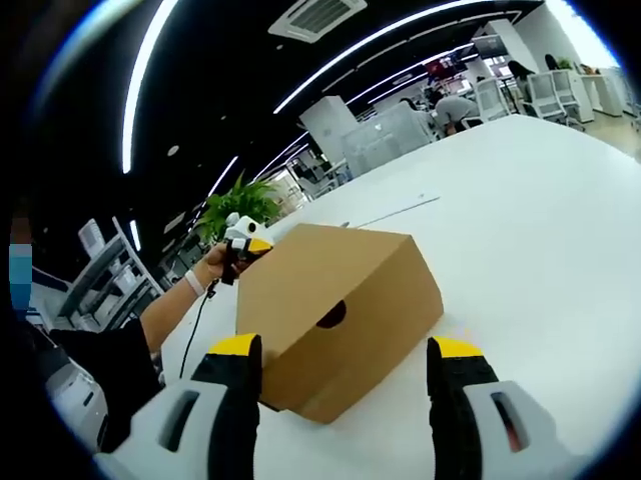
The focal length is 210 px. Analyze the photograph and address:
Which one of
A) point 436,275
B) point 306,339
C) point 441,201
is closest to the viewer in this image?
point 306,339

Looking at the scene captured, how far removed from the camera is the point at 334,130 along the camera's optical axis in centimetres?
497.1

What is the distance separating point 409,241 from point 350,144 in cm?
110.8

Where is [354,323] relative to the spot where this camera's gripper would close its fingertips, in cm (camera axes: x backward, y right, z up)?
(0.0, 0.0, 0.5)

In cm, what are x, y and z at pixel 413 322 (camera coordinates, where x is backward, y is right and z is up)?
(-15.2, 6.1, -6.2)

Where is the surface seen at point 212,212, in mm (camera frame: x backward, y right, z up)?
(-722, -484, 125)

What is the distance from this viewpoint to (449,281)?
7.99 inches

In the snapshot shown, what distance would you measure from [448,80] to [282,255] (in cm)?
357.3

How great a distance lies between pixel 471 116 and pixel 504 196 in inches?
87.96

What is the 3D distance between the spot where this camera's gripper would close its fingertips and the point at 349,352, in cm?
1.8

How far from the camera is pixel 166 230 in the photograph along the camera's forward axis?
426.8 cm

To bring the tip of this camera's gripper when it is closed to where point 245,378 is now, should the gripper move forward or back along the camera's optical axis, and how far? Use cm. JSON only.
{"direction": "back", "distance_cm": 6.1}

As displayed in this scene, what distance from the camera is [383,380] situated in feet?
0.51

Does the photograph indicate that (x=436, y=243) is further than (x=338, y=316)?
Yes

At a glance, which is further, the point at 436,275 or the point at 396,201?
the point at 396,201

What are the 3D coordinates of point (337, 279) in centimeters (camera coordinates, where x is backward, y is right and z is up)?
(-14.8, 0.1, -2.5)

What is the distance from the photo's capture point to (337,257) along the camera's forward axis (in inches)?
7.05

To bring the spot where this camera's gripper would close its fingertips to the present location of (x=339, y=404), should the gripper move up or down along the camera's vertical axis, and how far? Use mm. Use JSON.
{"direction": "down", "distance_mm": 74}

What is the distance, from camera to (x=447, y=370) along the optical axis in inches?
2.71

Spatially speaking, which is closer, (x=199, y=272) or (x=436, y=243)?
(x=436, y=243)

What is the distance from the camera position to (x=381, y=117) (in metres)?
0.94

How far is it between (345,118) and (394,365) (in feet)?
19.06

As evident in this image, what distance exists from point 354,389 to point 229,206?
0.78 metres

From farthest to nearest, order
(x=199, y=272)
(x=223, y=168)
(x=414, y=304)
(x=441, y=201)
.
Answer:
1. (x=223, y=168)
2. (x=199, y=272)
3. (x=441, y=201)
4. (x=414, y=304)

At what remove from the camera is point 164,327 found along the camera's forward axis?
0.34 metres

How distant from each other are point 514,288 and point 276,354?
20.2cm

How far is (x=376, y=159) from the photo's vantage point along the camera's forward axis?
1.04m
